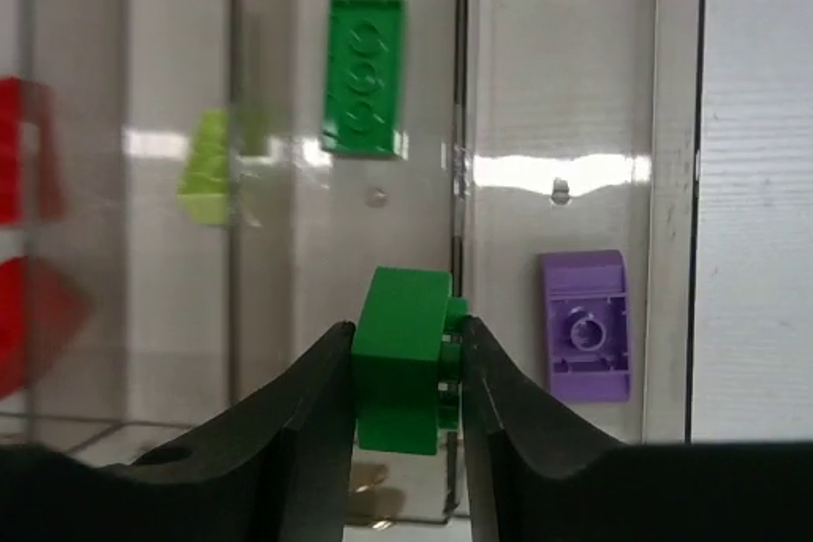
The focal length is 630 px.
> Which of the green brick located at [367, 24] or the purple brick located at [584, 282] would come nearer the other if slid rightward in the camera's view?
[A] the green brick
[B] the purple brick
[A]
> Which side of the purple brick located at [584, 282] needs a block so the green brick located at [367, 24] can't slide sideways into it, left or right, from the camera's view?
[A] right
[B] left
[B]
